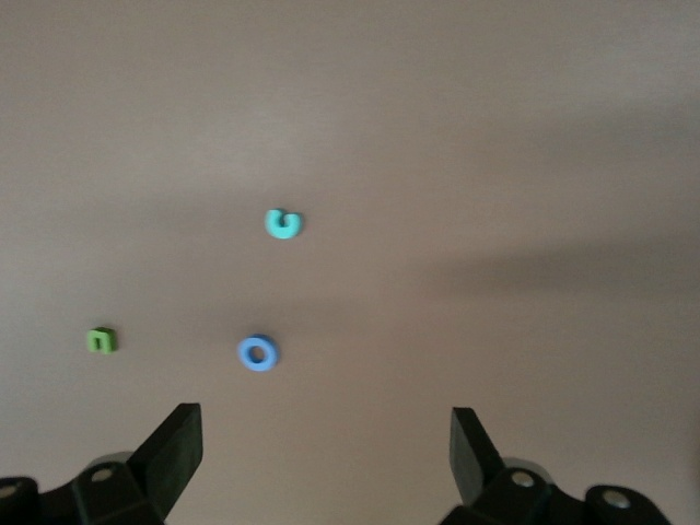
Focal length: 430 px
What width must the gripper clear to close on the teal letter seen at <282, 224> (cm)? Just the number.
2.9
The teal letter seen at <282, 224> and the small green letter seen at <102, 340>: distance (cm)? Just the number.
21.9
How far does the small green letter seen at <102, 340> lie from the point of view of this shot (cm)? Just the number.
39.7
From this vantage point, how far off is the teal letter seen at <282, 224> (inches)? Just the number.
13.1
